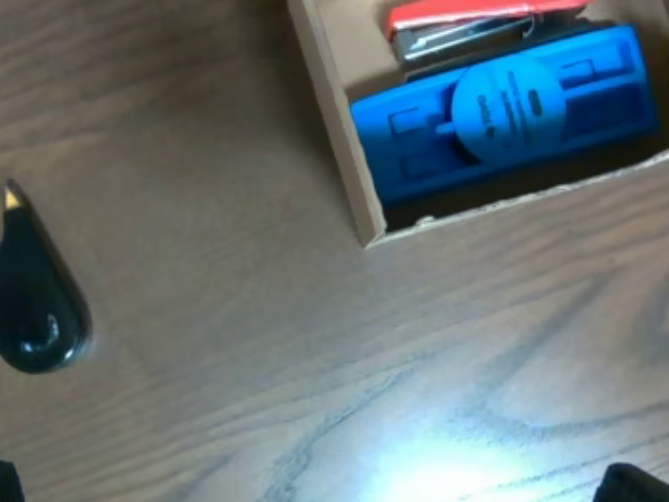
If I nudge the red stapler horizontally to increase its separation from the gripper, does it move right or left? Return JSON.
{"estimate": "right"}

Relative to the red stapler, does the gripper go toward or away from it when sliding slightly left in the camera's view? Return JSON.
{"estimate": "away from"}

